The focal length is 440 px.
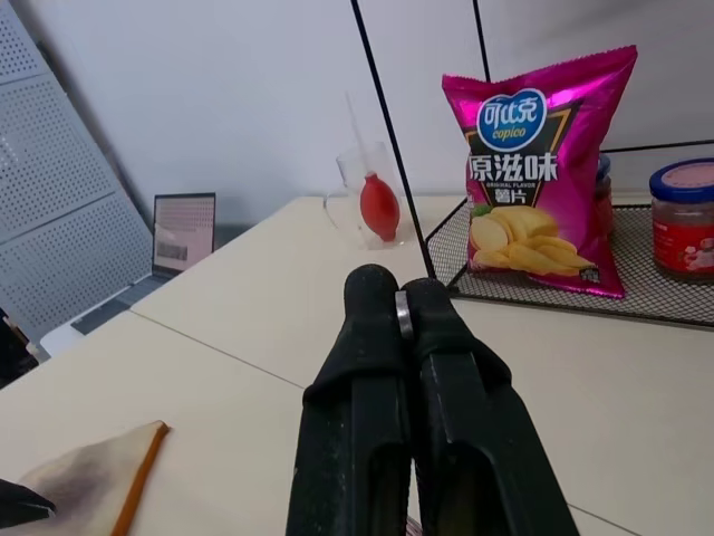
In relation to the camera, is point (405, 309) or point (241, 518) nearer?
point (405, 309)

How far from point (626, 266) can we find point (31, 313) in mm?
1534

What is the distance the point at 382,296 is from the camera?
0.092m

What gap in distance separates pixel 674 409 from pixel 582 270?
12.4 centimetres

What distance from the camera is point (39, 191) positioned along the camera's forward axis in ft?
4.230

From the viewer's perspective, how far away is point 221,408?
0.401 m

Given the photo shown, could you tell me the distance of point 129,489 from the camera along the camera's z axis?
1.091ft

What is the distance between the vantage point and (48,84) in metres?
1.270

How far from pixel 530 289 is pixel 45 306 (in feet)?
4.773

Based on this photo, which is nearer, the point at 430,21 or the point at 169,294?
the point at 430,21

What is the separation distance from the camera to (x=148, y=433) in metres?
0.385

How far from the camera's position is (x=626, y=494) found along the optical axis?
23.3 centimetres

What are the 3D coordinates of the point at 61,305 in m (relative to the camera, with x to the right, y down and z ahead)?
(-0.913, 0.120, 1.366)

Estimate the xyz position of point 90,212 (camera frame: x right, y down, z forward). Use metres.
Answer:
(-0.834, -0.174, 1.388)

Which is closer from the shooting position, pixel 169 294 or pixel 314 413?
pixel 314 413

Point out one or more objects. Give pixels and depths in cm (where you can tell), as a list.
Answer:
- wire rack [658, 297]
- chip bag [547, 166]: 32.9 cm
- glass [373, 200]

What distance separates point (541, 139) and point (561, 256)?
0.095 metres

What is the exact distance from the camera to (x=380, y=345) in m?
0.073
